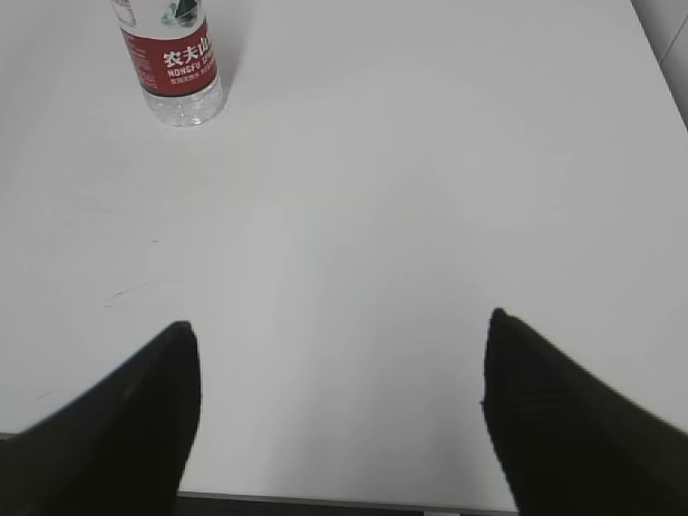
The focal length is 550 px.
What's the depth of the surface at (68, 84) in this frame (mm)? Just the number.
487
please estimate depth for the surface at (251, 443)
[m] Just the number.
0.324
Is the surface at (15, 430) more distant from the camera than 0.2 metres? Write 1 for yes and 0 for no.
1
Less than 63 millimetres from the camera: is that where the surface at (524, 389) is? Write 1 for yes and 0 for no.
0
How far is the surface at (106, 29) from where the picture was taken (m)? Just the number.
0.530
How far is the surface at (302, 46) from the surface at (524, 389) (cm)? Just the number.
48.8
